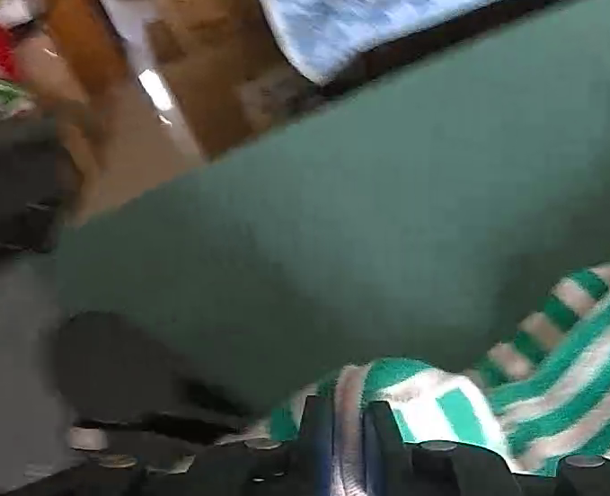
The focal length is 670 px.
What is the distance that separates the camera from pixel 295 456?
0.324 feet

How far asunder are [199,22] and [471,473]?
52.50 inches

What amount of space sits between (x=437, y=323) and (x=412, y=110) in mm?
172

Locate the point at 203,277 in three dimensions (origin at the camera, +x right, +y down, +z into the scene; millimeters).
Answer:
(-56, 16, 368)

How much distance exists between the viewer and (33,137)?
181mm

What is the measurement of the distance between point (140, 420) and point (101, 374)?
20 mm

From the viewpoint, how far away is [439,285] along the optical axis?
311 mm

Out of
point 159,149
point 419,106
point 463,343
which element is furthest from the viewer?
point 159,149

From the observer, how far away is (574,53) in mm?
406

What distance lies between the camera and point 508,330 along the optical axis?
27.9 centimetres

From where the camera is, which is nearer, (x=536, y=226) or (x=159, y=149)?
(x=536, y=226)

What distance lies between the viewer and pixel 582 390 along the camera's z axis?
0.22m

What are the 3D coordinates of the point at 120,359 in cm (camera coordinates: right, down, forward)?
(-6.4, 3.8, 22.3)

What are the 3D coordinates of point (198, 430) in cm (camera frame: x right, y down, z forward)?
(-3.8, 6.5, 22.9)

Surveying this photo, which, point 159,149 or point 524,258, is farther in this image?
point 159,149

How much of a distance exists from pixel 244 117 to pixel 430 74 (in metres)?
1.02

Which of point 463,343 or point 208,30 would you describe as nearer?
point 463,343

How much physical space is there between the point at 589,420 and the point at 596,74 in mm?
255

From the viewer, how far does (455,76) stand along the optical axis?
1.408ft

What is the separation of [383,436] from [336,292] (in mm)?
222

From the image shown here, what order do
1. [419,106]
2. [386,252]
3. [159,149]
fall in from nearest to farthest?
[386,252], [419,106], [159,149]

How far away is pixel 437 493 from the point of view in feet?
0.30

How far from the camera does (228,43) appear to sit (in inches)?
52.00
